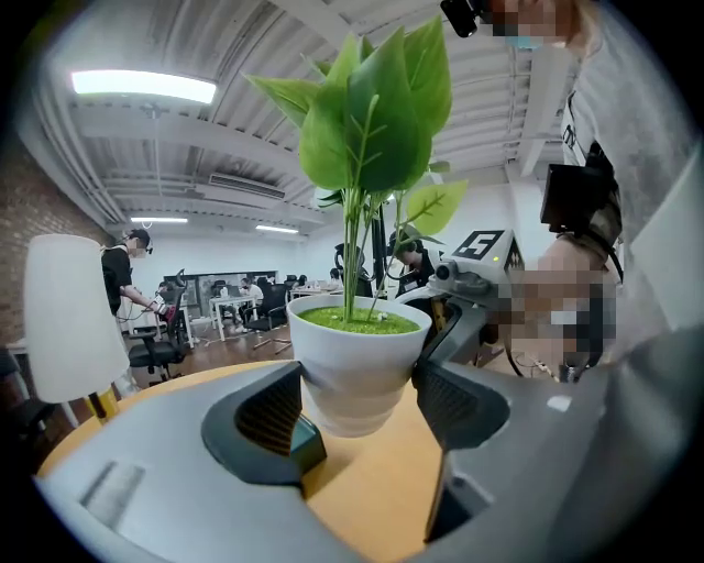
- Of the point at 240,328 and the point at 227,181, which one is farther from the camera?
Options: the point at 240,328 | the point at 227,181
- the point at 240,328
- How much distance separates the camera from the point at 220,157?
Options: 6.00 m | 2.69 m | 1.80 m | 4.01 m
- 1.80 m
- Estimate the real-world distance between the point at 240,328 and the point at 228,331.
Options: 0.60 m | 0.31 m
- 0.31 m
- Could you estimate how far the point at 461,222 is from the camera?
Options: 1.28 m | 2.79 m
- 2.79 m
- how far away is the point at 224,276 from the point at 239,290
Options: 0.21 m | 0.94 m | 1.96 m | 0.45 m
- 1.96 m
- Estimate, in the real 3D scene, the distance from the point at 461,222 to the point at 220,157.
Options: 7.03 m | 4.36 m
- 4.36 m
